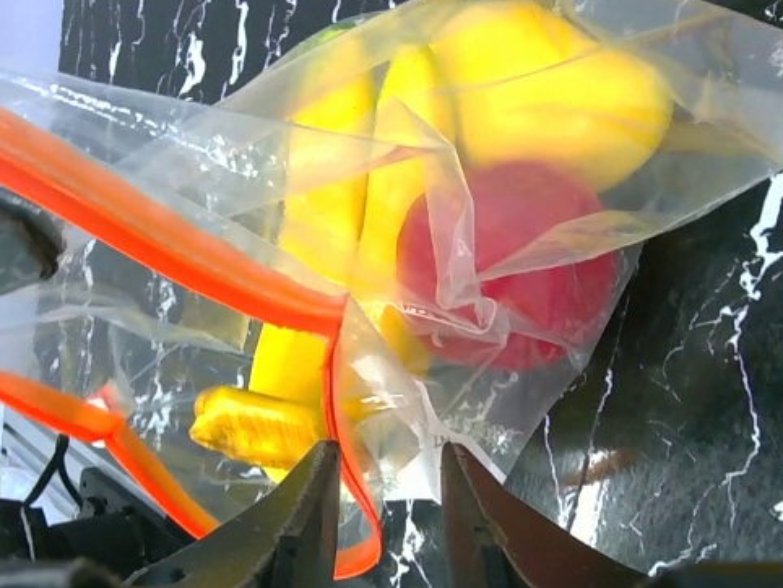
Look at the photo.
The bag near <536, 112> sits 14.1 centimetres from the gripper's fingertips.
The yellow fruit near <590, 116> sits 14.9 centimetres from the gripper's fingertips.
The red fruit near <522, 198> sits 11.4 centimetres from the gripper's fingertips.
